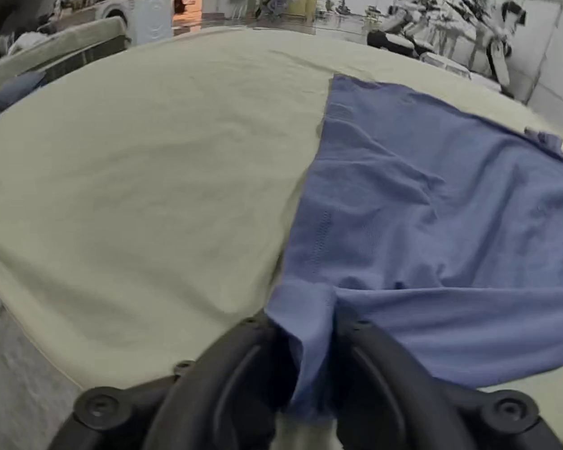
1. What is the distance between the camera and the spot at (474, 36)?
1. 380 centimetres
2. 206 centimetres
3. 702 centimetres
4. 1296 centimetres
2
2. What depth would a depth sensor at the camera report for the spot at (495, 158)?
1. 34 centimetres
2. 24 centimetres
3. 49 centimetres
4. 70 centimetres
2
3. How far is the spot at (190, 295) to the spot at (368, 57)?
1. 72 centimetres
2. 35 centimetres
1
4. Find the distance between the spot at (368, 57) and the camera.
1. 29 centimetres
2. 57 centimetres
2
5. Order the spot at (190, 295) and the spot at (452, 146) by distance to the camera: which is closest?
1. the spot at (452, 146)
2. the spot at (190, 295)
2
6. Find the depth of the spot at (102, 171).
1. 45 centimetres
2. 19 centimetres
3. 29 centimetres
2
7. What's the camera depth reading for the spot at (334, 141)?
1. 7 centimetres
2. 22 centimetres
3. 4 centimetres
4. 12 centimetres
2
